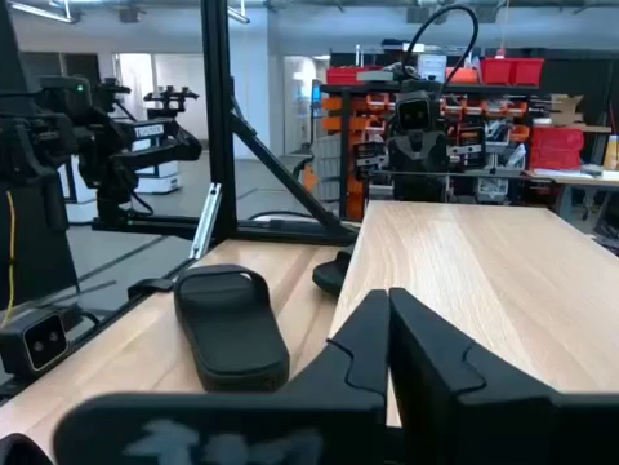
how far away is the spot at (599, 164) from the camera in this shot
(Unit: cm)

Depth: 214.7 cm.

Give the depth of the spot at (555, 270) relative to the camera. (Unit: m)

The depth is 0.280 m.

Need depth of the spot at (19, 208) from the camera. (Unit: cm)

Roughly 206.6 cm from the viewpoint.

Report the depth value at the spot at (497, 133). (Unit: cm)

Looks like 192.2 cm.

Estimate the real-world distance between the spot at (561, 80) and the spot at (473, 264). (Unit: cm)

It comes to 417.4 cm.

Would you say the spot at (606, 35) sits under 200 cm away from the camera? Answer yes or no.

no

